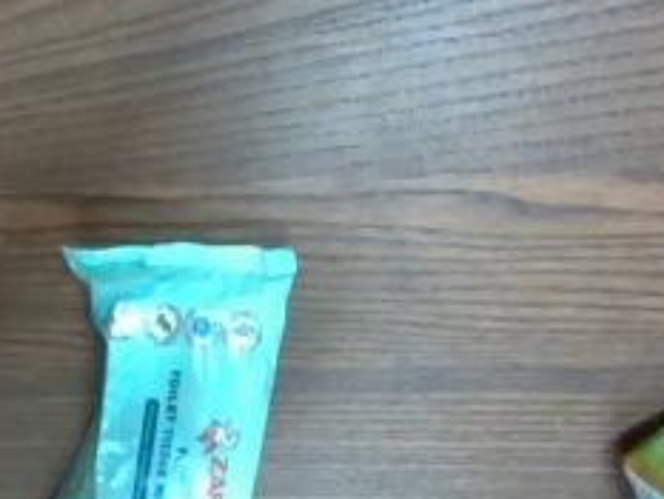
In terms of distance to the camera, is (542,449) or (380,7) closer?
(380,7)

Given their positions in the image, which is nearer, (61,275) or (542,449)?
(61,275)

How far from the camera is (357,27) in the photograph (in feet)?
1.136

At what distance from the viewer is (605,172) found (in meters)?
0.361

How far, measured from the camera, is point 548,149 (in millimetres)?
359

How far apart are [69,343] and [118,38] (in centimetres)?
11.7

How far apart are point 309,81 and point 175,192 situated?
0.064 metres

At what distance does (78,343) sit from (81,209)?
52 mm

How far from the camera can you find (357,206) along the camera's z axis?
35.4 centimetres

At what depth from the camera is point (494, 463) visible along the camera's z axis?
372 millimetres

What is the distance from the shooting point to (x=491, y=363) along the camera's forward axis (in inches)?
14.43

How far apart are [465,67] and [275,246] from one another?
94mm

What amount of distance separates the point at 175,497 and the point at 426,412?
0.102 metres

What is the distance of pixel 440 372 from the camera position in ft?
1.198

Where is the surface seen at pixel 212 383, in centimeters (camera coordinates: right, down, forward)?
(-4.5, 4.9, 33.7)

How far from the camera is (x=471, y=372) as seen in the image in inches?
14.41

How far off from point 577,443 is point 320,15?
189mm

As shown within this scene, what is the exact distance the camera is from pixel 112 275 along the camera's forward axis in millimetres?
340

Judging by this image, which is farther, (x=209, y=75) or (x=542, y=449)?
(x=542, y=449)

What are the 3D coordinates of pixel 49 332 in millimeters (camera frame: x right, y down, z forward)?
(-110, 32, 348)

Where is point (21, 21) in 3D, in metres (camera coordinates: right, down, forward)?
(-0.115, -0.085, 0.333)
